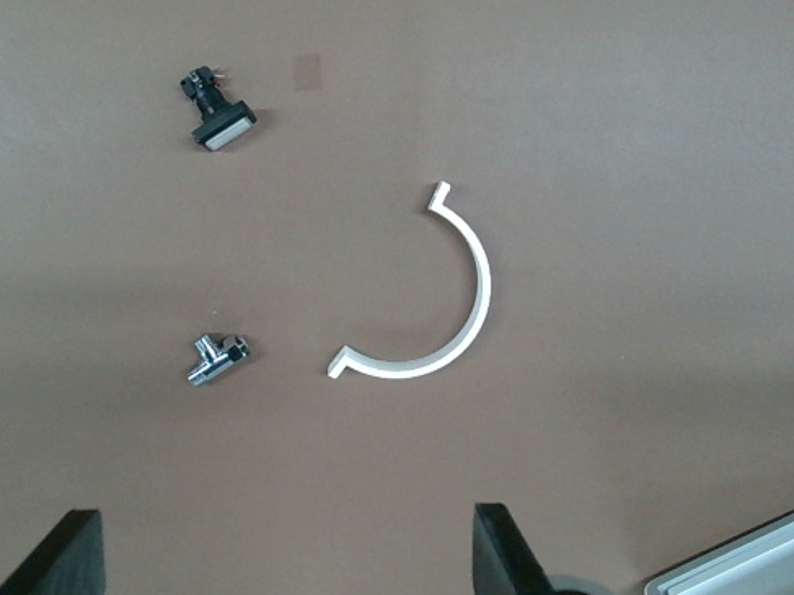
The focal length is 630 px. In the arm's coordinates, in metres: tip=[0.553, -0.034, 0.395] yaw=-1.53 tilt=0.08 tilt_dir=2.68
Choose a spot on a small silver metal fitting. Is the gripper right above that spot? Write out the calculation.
Small silver metal fitting: at (222, 356)
Going straight down, the gripper lands at: (337, 280)
Offset right in the image ≈ -0.102 m
Offset up in the image ≈ -0.063 m
Image right, in the arm's axes = (cos(yaw), sin(yaw)) = (cos(-1.53), sin(-1.53)) = (0.041, -0.999)
Image up, in the arm's axes = (-sin(yaw), cos(yaw)) = (0.999, 0.041)
Move = offset right × image right + offset up × image up = -0.102 × (0.041, -0.999) + (-0.063) × (0.999, 0.041) = (-0.067, 0.099) m
Target = tip + move = (0.553, -0.034) + (-0.067, 0.099) = (0.486, 0.065) m
Distance to move = √((-0.067)² + 0.099²) = 0.120 m
Lined up (within 0.02 m)? 0.120 ≥ 0.02, so no
